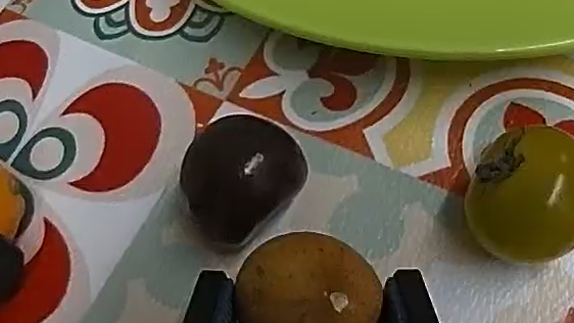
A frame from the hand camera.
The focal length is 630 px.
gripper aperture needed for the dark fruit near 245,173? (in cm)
2.8 cm
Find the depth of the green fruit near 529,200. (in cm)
11.5 cm
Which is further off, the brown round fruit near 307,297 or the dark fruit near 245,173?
the dark fruit
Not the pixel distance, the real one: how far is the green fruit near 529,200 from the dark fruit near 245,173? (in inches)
2.3 in
